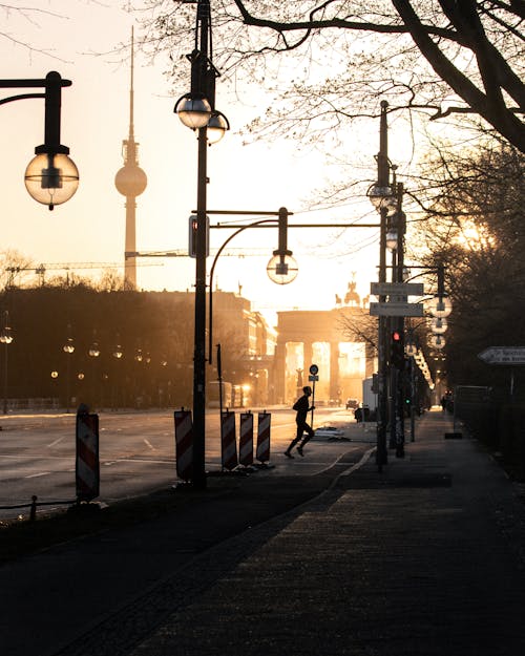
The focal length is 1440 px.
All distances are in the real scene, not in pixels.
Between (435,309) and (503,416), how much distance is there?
983 centimetres

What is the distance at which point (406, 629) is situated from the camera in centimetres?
828

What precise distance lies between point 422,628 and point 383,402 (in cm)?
2863

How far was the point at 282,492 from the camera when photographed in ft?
73.3

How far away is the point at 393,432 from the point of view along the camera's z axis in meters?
43.7

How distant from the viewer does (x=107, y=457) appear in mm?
34750

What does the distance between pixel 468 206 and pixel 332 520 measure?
4600 millimetres

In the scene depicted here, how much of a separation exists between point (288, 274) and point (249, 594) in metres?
18.4

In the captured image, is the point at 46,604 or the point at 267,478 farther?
the point at 267,478

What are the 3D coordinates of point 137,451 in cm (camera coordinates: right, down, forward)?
(-328, 324, 3759)

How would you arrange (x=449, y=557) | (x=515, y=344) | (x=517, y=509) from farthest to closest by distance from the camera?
(x=515, y=344), (x=517, y=509), (x=449, y=557)

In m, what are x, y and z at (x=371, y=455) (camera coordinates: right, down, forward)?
(3.07, 3.59, 40.62)

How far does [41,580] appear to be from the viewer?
1059 centimetres

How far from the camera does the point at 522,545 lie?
1337 cm

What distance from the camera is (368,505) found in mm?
18828

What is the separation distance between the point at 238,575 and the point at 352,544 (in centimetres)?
286

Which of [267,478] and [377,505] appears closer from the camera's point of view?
[377,505]

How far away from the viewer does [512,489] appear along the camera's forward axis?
907 inches

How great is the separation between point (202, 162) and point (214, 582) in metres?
14.3

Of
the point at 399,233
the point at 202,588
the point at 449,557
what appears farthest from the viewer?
the point at 399,233

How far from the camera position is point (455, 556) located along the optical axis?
12.2 m

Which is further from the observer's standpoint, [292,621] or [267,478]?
[267,478]

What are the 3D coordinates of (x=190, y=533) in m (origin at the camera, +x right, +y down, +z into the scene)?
(-0.73, 2.10, 14.69)
